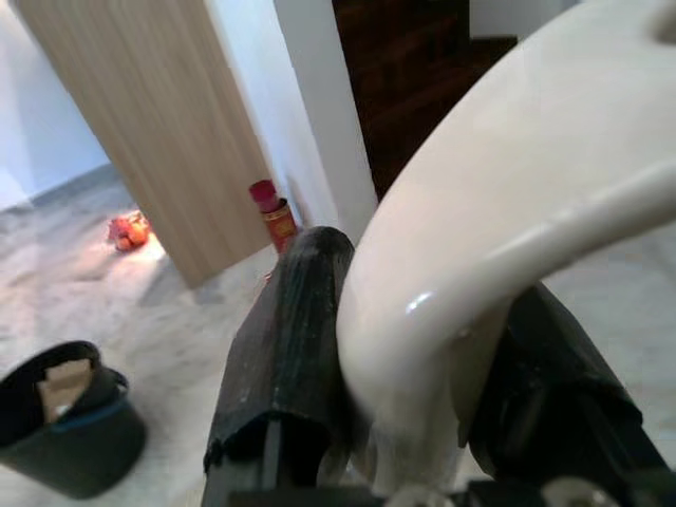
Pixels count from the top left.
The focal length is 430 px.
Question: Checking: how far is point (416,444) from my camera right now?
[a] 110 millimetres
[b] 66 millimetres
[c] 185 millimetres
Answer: [b] 66 millimetres

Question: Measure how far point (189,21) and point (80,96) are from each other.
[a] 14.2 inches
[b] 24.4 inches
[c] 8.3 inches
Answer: [a] 14.2 inches

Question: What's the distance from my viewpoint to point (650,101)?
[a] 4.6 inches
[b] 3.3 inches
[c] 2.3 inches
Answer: [c] 2.3 inches

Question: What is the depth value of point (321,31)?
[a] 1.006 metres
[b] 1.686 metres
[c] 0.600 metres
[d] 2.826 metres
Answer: [a] 1.006 metres

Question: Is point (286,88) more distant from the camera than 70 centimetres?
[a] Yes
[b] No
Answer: [a] Yes

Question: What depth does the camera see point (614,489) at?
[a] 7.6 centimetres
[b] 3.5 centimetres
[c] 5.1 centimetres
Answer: [a] 7.6 centimetres

